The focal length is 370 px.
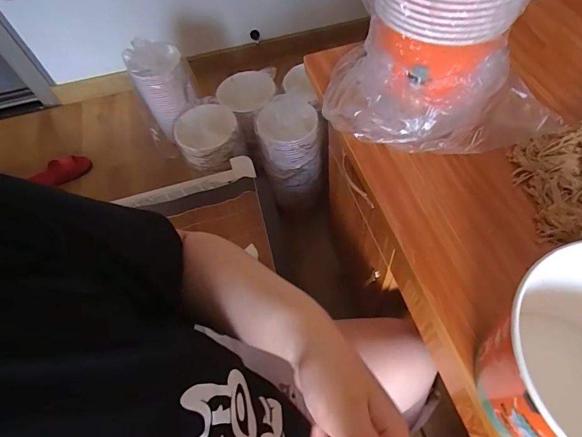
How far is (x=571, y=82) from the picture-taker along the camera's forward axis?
1.797ft

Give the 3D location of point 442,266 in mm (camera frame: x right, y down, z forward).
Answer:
(174, 55, 406)

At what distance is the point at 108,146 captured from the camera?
1.554 metres

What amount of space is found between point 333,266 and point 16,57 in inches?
52.66

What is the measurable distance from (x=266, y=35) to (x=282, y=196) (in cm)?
80.9

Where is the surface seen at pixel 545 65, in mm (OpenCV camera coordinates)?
(398, -239, 543)

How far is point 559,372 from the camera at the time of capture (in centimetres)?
33.0

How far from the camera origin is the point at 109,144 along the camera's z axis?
1.553m

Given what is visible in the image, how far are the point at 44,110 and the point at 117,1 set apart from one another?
1.934 ft

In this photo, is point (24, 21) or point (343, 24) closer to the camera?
point (24, 21)

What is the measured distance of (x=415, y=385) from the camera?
0.566 m

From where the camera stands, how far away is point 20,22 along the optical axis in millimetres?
1279

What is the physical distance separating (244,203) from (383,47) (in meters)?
0.476

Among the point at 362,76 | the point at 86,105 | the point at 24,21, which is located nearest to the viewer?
the point at 362,76

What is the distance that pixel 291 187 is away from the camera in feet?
3.531

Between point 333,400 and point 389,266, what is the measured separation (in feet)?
1.248

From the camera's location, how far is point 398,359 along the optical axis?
0.576 metres

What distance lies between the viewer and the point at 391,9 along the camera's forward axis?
0.391 meters

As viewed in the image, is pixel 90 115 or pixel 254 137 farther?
pixel 90 115

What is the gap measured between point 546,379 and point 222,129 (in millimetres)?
823

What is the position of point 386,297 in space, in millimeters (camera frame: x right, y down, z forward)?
(295, 243, 1109)

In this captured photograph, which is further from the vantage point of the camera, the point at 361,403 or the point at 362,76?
the point at 362,76

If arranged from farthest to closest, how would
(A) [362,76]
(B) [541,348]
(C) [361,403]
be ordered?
(A) [362,76] > (B) [541,348] > (C) [361,403]
